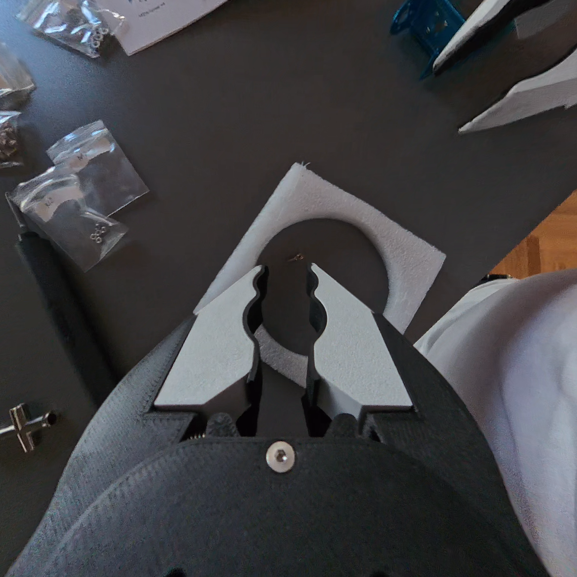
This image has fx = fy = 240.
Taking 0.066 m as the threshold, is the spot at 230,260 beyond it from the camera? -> yes
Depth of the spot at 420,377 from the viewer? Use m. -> about 0.070 m
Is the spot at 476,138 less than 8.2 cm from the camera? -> no
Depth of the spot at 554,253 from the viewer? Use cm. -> about 128.0 cm
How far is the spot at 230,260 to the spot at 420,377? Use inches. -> about 4.7 in
